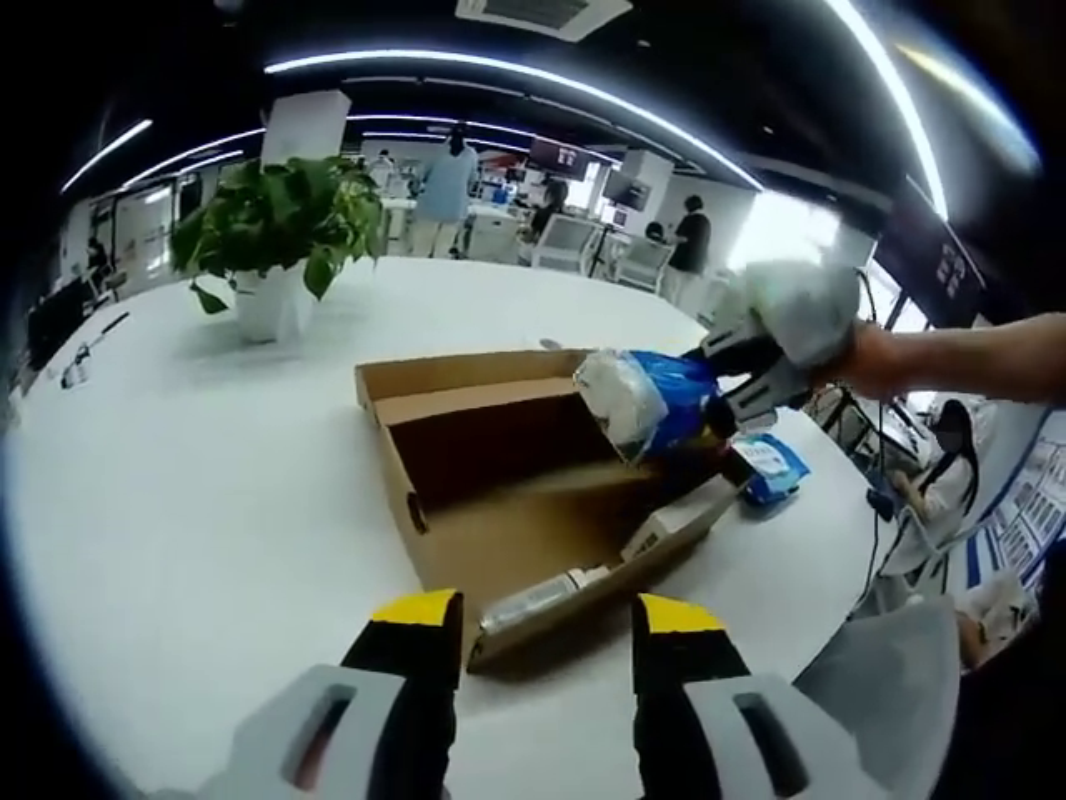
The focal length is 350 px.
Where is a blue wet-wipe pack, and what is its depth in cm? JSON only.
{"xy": [645, 395], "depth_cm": 22.6}
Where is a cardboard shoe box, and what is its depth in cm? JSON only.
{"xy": [508, 487], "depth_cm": 32.1}
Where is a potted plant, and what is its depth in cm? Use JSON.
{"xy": [305, 232], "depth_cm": 32.0}
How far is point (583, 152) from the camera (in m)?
2.45
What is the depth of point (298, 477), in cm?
26.0
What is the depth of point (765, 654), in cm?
23.0
